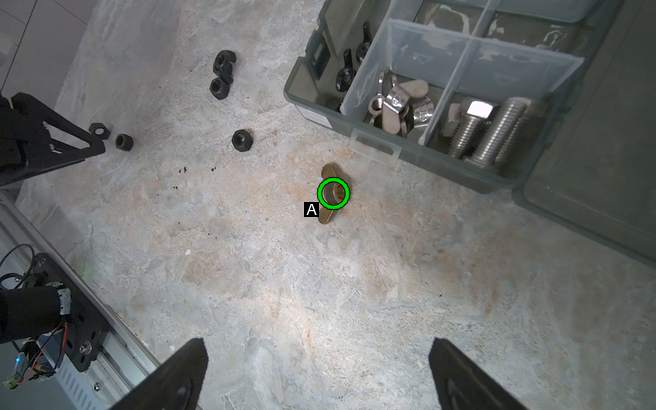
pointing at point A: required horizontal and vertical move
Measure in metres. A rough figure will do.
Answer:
Right 0.02m, up 0.01m
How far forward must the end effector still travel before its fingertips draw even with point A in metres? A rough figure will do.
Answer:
0.14m
